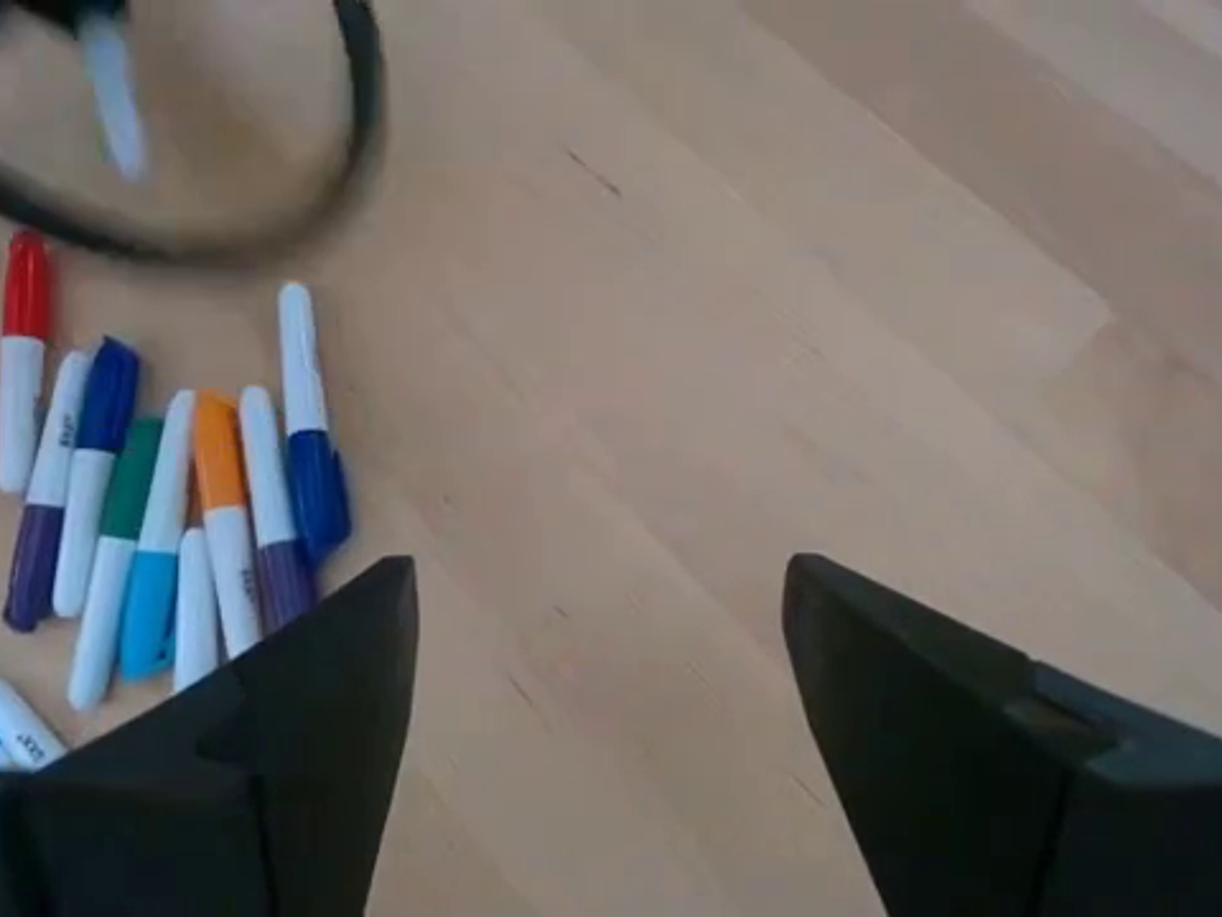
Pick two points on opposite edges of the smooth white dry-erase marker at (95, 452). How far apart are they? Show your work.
Real span: about 8.5 cm
Endpoints: (56, 611), (122, 344)
Span in pixels = sqrt((122 - 56)^2 + (611 - 344)^2) = 275 px
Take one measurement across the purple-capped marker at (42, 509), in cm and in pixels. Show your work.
Real span: about 8.7 cm
Endpoints: (23, 631), (67, 354)
Span in pixels = sqrt((67 - 23)^2 + (631 - 354)^2) = 280 px
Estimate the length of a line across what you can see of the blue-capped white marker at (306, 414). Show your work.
Real span: about 8.5 cm
Endpoints: (287, 286), (328, 553)
Span in pixels = sqrt((328 - 287)^2 + (553 - 286)^2) = 270 px
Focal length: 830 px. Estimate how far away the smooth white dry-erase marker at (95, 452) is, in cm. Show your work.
Depth = focal length * real span / span in pixels = 830 * 8.5 / 275 = 25.7 cm
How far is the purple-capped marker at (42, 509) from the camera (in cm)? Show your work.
Depth = focal length * real span / span in pixels = 830 * 8.7 / 280 = 25.8 cm
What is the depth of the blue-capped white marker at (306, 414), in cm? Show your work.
Depth = focal length * real span / span in pixels = 830 * 8.5 / 270 = 26.1 cm
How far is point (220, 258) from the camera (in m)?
0.27
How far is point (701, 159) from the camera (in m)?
0.26
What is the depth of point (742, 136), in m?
0.26
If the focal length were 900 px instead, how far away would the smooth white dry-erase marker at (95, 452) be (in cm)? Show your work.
Depth = focal length * real span / span in pixels = 900 * 8.5 / 275 = 27.8 cm
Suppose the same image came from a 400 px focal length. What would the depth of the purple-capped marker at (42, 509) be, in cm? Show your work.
Depth = focal length * real span / span in pixels = 400 * 8.7 / 280 = 12.4 cm
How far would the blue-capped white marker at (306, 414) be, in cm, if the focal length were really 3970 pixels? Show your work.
Depth = focal length * real span / span in pixels = 3970 * 8.5 / 270 = 125.0 cm
